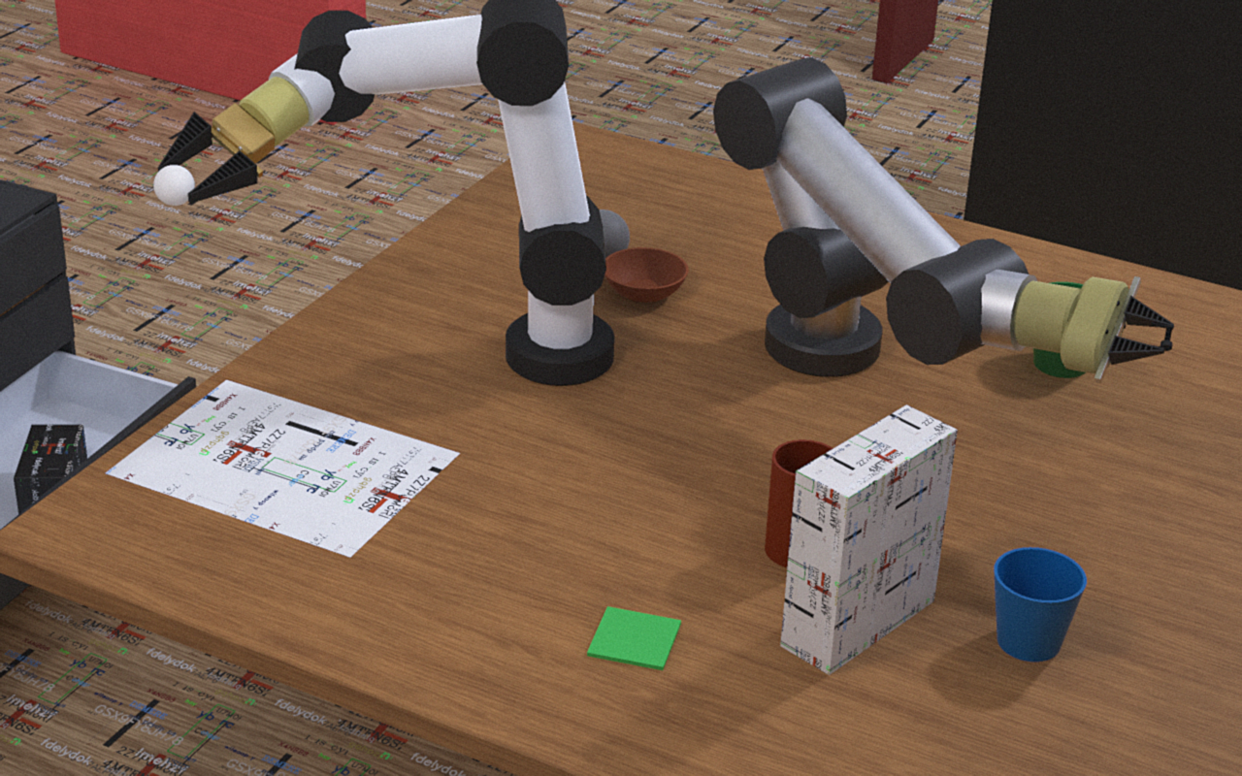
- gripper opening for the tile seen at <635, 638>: 0.07 m
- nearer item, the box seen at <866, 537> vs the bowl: the box
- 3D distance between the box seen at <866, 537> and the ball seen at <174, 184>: 0.85 m
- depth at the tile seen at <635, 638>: 1.96 m
